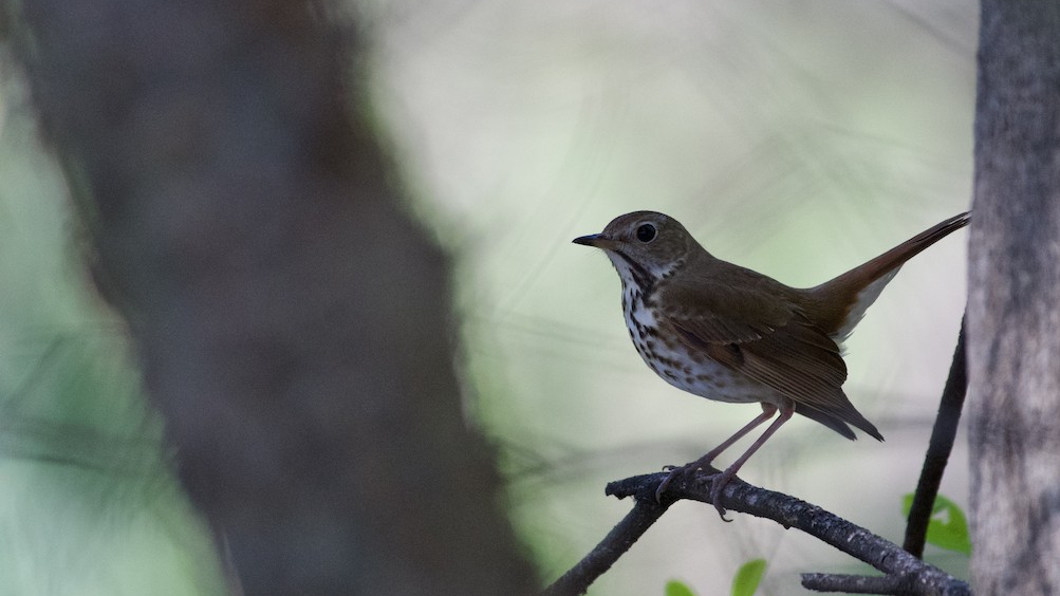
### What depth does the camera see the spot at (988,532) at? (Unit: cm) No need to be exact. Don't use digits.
Fifty-two centimetres

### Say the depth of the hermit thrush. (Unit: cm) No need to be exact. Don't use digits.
Eighty centimetres

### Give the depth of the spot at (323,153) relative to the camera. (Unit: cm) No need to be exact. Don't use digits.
Forty-five centimetres

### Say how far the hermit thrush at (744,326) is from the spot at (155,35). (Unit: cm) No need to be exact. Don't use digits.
Forty centimetres

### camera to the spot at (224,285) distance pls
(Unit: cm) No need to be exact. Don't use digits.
Forty-four centimetres

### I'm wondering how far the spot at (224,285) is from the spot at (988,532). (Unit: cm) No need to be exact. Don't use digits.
Twenty-two centimetres

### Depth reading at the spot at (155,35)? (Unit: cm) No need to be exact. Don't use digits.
Forty-four centimetres

